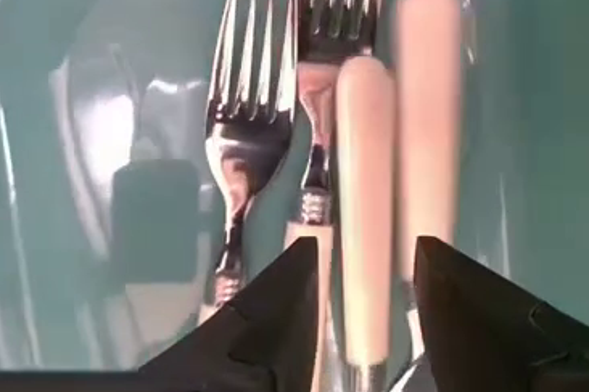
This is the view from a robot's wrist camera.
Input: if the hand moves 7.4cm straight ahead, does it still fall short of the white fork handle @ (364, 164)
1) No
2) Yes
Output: 1
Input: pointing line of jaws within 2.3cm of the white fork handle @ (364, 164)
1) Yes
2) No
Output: 1
